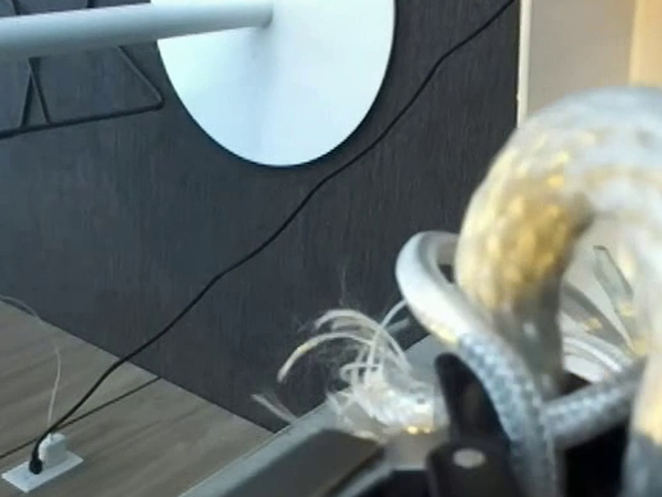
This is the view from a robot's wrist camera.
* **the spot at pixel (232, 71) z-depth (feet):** 6.3
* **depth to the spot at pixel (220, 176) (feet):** 6.6
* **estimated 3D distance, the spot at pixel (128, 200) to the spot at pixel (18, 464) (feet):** 2.1
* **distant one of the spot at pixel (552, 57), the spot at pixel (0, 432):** spot at pixel (0, 432)
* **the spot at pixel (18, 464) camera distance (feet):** 6.6
